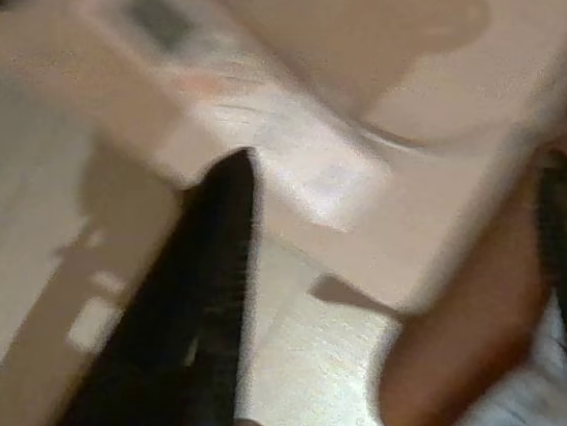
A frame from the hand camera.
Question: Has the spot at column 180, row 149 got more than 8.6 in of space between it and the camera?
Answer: Yes

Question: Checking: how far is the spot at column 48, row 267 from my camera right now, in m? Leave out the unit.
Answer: 0.959

